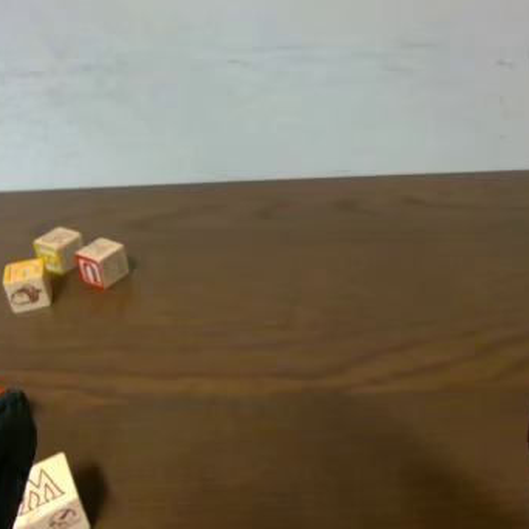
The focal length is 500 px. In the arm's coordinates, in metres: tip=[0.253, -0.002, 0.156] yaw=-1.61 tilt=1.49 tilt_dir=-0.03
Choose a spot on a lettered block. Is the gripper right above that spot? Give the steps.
Lettered block: at (54, 495)
Spot straight below the gripper: below the picture
Offset right in the picture ≈ -0.111 m
Offset up in the picture ≈ 0.083 m
Picture right, in the arm's axes = (cos(yaw), sin(yaw)) = (cos(-1.61), sin(-1.61)) = (-0.039, -0.999)
Picture up, in the arm's axes = (-sin(yaw), cos(yaw)) = (0.999, -0.039)
Move = offset right × picture right + offset up × picture up = -0.111 × (-0.039, -0.999) + 0.083 × (0.999, -0.039) = (0.087, 0.108) m
Goal = tip + move = (0.253, -0.002) + (0.087, 0.108) = (0.340, 0.106) m
Length of the move = √(0.087² + 0.108²) = 0.139 m
Lined up (within 0.02 m)? 0.139 ≥ 0.02, so no
